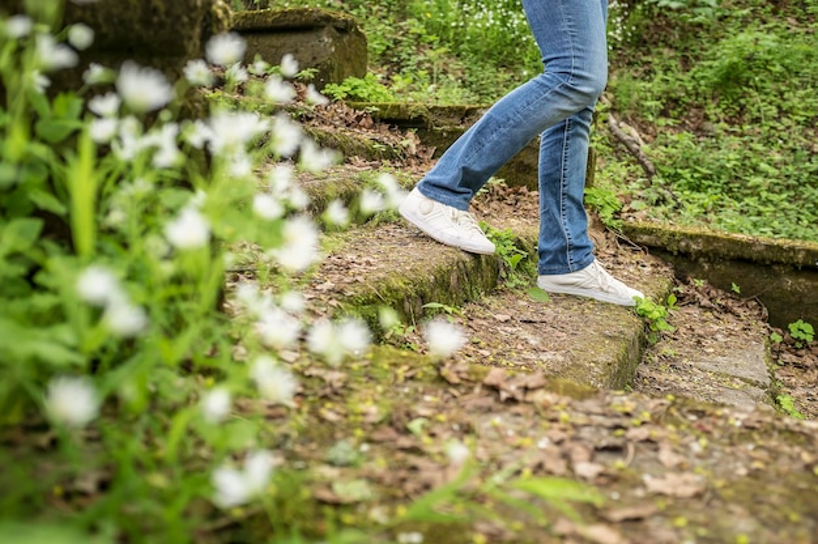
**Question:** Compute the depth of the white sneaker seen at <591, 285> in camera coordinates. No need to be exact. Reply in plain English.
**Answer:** 2.5 meters or so.

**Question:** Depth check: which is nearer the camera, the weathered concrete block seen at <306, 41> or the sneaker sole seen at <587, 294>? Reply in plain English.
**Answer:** Should be the sneaker sole.

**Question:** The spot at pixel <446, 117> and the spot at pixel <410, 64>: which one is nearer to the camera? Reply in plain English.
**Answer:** That's the spot at pixel <446, 117>.

